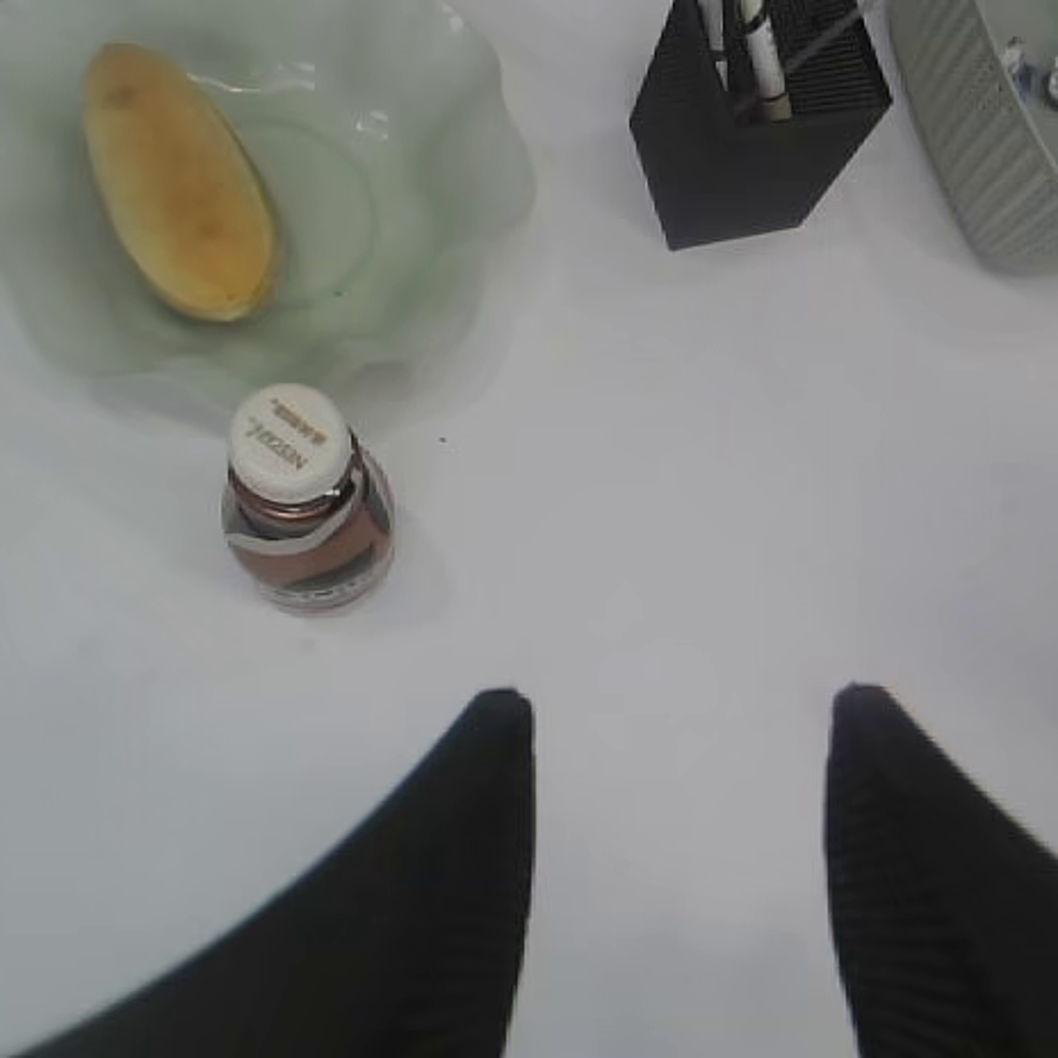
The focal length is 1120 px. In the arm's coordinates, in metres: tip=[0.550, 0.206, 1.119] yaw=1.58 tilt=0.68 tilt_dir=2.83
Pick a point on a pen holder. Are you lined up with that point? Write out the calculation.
Pen holder: pixel (730, 174)
Spot straight below the gripper: (453, 775)
Error right in the picture ≈ 0.098 m
Error up in the picture ≈ 0.248 m
Picture right, in the arm's axes = (cos(yaw), sin(yaw)) = (cos(1.58), sin(1.58)) = (-0.009, 1.000)
Picture up, in the arm's axes = (-sin(yaw), cos(yaw)) = (-1.000, -0.009)
Move = error right * picture right + error up * picture up = 0.098 * (-0.009, 1.000) + 0.248 * (-1.000, -0.009) = (-0.249, 0.096) m
Target = tip + move = (0.550, 0.206) + (-0.249, 0.096) = (0.301, 0.302) m
Distance to move = sqrt((-0.249)^2 + 0.096^2) = 0.267 m
Lined up (within 0.02 m)? 0.267 >= 0.02, so no
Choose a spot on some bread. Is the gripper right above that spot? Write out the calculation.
Bread: pixel (183, 192)
Spot straight below the gripper: (453, 775)
Error right in the picture ≈ -0.115 m
Error up in the picture ≈ 0.210 m
Picture right, in the arm's axes = (cos(yaw), sin(yaw)) = (cos(1.58), sin(1.58)) = (-0.009, 1.000)
Picture up, in the arm's axes = (-sin(yaw), cos(yaw)) = (-1.000, -0.009)
Move = error right * picture right + error up * picture up = -0.115 * (-0.009, 1.000) + 0.210 * (-1.000, -0.009) = (-0.209, -0.117) m
Target = tip + move = (0.550, 0.206) + (-0.209, -0.117) = (0.341, 0.089) m
Distance to move = sqrt((-0.209)^2 + (-0.117)^2) = 0.240 m
Lined up (within 0.02 m)? 0.240 >= 0.02, so no
